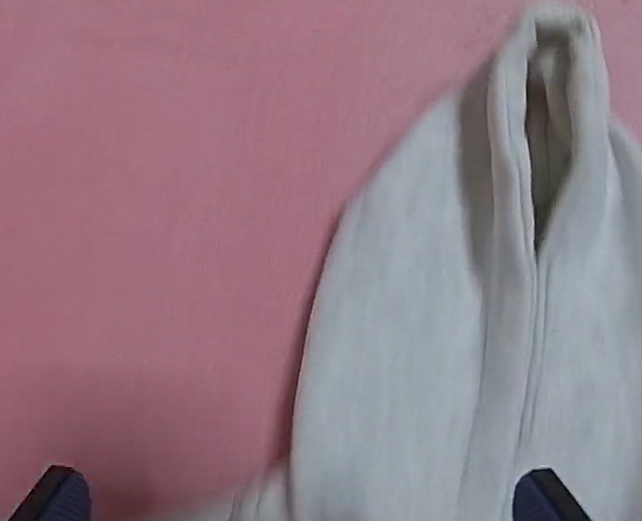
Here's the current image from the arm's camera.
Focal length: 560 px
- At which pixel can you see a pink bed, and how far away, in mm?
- 137,49, 304 mm
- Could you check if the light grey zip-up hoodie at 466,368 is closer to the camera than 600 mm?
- Yes.
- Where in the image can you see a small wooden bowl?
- Not in frame.
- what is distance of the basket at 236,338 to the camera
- No basket visible.
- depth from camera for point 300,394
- 246 mm.
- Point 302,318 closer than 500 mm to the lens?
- Yes.
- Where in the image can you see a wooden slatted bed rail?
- Not in the image.
